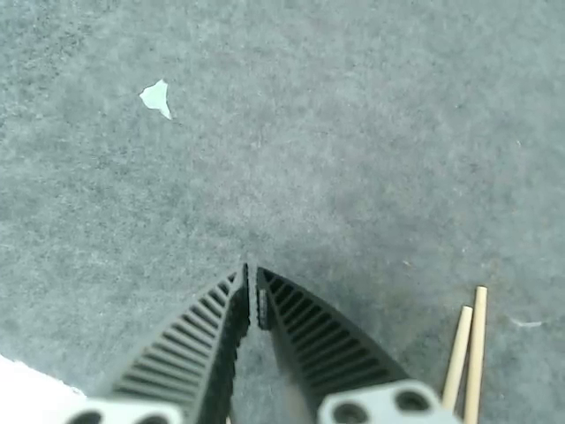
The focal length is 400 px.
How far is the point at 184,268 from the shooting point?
182 mm

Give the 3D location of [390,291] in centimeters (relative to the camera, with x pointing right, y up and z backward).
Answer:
(5.4, -3.9, -19.8)

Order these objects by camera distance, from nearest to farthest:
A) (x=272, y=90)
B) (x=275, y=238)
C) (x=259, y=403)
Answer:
(x=259, y=403) < (x=275, y=238) < (x=272, y=90)

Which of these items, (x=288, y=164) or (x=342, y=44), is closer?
(x=288, y=164)

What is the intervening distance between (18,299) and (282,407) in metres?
0.12

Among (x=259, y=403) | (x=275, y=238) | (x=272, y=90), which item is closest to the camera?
(x=259, y=403)

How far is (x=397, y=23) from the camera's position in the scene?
245 millimetres

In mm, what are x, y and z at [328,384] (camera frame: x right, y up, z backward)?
(10, -35, -81)

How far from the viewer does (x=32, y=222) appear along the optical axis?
0.575 feet

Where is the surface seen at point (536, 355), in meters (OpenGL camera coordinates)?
(0.130, -0.073, -0.203)

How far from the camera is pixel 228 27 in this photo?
0.22 meters

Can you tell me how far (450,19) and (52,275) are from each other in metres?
0.27

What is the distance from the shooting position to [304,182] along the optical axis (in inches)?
8.06

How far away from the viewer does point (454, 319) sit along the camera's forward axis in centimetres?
20.0

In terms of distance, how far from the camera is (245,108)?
0.21 metres

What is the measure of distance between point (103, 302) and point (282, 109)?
0.421 feet

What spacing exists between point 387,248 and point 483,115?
0.11 meters

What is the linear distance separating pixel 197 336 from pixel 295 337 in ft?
0.08

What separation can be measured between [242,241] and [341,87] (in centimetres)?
10.5

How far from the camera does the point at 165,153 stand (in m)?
0.20

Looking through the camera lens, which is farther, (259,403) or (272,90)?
(272,90)

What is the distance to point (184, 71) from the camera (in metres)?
0.21

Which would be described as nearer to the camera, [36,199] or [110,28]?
[36,199]
